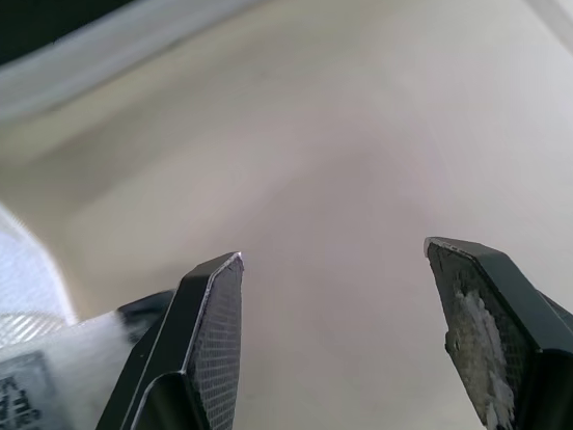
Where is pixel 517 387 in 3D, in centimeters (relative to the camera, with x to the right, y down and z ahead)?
(3.8, 2.8, 6.4)

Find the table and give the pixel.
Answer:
(399, 104)

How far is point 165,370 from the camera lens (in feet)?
0.20

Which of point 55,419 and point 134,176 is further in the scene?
point 134,176

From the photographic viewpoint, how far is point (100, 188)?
133 millimetres

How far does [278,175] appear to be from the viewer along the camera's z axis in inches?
5.36

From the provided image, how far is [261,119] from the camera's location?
0.14 metres

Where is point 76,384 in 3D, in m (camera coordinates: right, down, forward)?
(-0.046, 0.037, 0.087)

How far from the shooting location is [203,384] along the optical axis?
66 mm

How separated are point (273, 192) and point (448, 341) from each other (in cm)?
6.9

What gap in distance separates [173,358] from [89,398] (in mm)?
39

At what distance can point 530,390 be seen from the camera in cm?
6.1

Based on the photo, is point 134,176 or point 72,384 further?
point 134,176

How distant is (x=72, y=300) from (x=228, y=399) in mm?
71

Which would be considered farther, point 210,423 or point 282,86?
point 282,86

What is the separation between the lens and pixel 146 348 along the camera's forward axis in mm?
66

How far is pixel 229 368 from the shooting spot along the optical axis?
3.14 inches

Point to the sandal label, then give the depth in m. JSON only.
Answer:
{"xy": [14, 408], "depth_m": 0.083}
